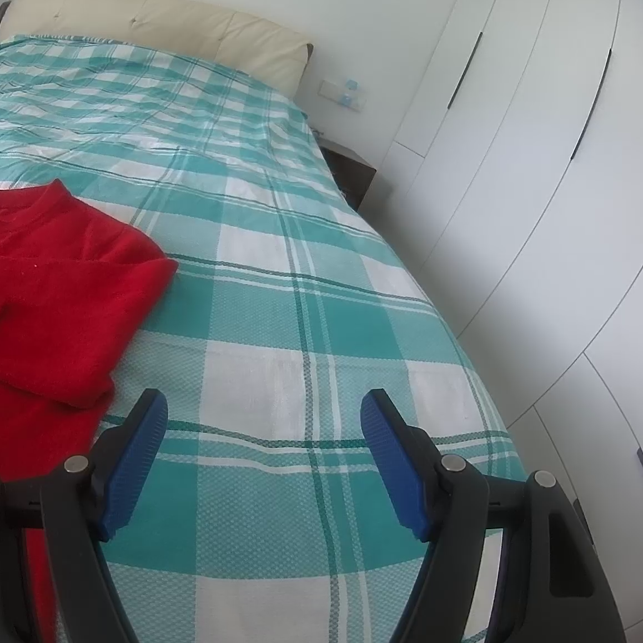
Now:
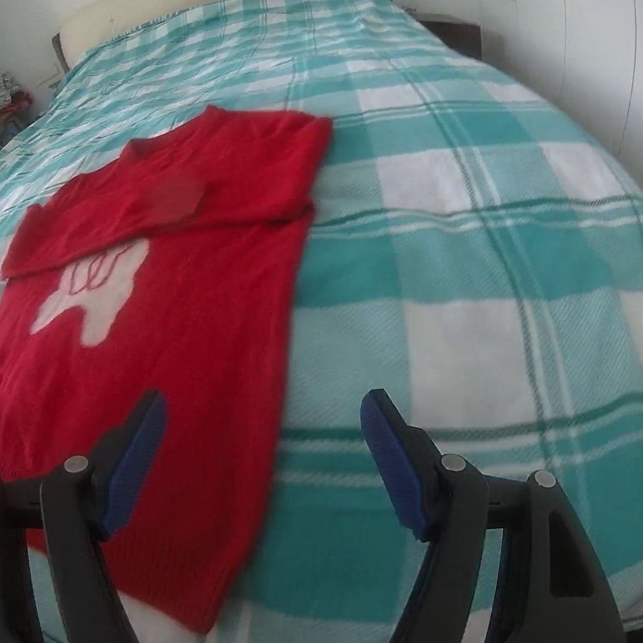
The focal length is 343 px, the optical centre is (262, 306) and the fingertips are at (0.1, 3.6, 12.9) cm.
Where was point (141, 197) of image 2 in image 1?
out of view
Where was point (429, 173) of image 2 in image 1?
[267, 382]
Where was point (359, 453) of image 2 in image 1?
out of view
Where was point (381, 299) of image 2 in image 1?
[169, 568]
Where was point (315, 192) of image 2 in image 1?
[121, 370]
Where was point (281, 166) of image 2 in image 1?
[95, 315]
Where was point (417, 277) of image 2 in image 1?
[217, 540]
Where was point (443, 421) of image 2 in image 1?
out of view
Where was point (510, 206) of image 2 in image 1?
[351, 443]
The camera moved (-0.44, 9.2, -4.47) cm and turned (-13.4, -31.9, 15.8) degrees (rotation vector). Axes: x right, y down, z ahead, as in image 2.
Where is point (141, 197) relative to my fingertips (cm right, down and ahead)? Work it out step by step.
In image 1: out of view, so can't triangulate
Depth by eye ≈ 31.8 cm
Right of the camera ≈ -12.1 cm
Down from the camera ≈ -11.0 cm
Offset = (right, down, depth) - fingertips = (-12.1, -11.0, 31.8) - (0.1, 3.6, 12.9) = (-12.2, -14.6, 18.9) cm
Between the fingers? no
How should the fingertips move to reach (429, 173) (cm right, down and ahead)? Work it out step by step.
In image 1: (267, 382)
Lens distortion: too large to triangulate
Depth by eye ≈ 24.7 cm
Right of the camera ≈ 14.0 cm
Down from the camera ≈ -11.1 cm
Offset = (right, down, depth) - fingertips = (14.0, -11.1, 24.7) - (0.1, 3.6, 12.9) = (13.9, -14.7, 11.8) cm
Between the fingers? no
